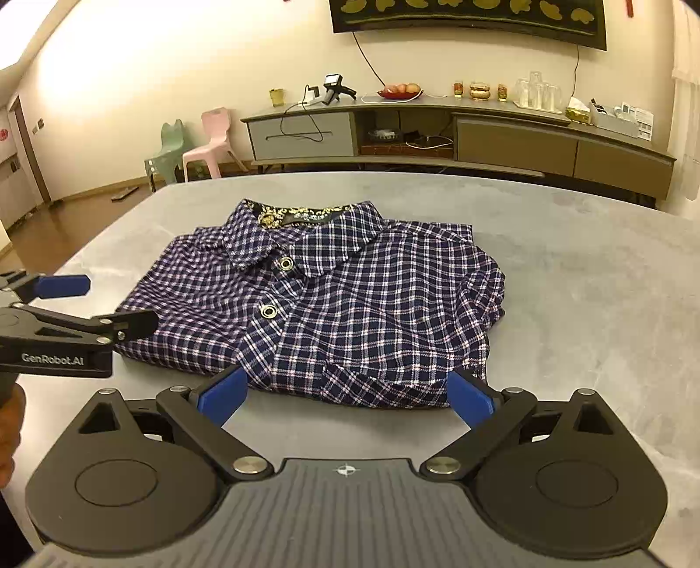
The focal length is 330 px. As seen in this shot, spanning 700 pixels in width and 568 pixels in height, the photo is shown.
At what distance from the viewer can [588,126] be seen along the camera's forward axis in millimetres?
1072

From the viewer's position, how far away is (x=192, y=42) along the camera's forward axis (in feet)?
4.665

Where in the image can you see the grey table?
(591,284)

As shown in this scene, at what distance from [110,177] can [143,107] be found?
921 millimetres

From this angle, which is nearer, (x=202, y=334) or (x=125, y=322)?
(x=125, y=322)

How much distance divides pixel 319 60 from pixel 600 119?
59.19 inches

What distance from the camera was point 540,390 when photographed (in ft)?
0.614

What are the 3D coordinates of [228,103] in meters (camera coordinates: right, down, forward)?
(-0.779, -1.223, 1.697)

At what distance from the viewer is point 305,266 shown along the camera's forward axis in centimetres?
28.2

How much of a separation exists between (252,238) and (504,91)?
1.607 m

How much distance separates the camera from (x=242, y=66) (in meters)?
1.513

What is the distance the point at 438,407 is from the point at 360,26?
5.646ft

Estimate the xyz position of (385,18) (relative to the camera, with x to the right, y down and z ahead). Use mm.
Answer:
(164, -1341, 1132)

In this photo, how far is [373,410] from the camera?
0.204 m

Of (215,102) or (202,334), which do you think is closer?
(202,334)

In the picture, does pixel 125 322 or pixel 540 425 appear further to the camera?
pixel 125 322

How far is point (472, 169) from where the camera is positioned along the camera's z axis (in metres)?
1.381

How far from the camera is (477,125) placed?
119.9cm
